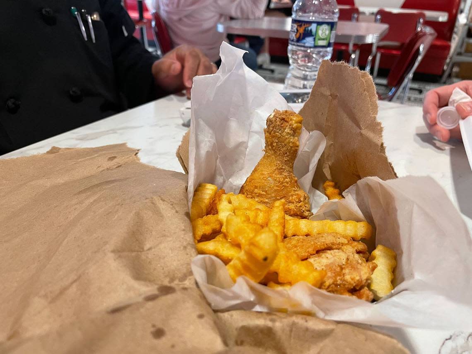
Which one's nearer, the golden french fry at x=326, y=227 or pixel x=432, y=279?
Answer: pixel x=432, y=279
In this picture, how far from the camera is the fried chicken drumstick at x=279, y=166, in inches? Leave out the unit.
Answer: 19.3
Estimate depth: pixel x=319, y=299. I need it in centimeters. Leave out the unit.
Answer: 35.7
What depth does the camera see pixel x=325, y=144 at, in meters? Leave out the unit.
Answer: 0.536
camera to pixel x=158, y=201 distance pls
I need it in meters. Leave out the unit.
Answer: 0.410
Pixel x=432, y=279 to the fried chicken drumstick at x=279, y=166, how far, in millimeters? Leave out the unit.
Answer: 188
